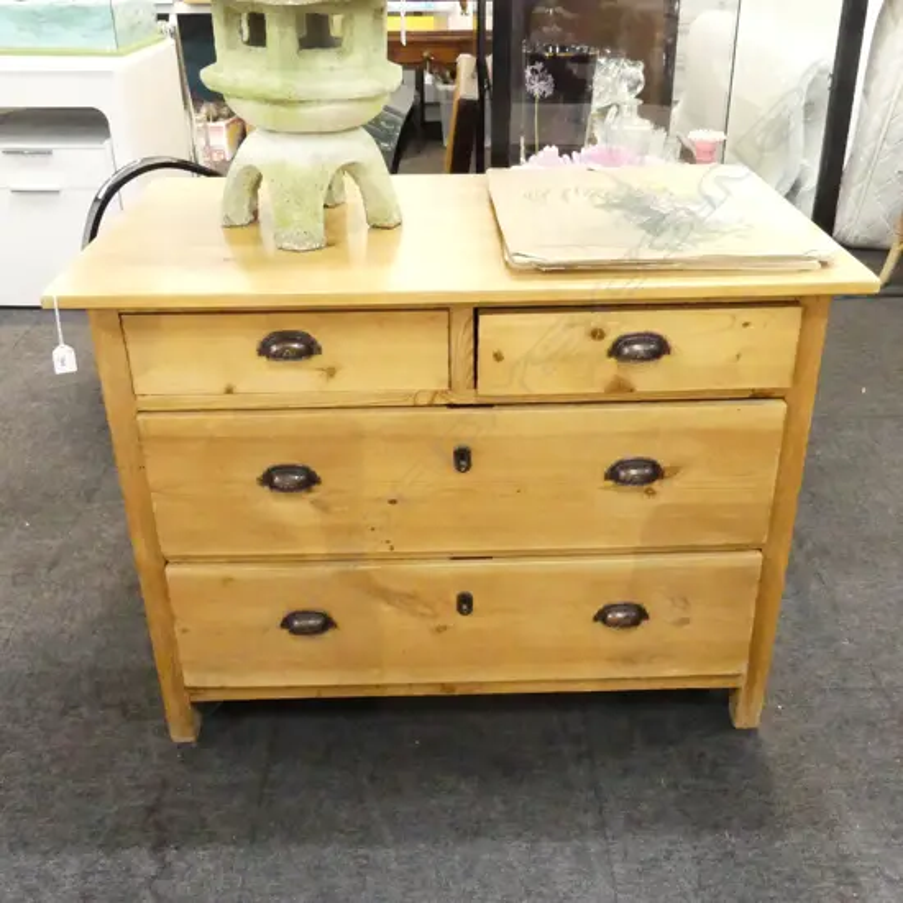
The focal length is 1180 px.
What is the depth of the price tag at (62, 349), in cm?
157.9
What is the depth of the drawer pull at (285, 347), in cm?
158.3
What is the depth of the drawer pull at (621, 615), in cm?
181.0
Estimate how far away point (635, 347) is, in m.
1.66
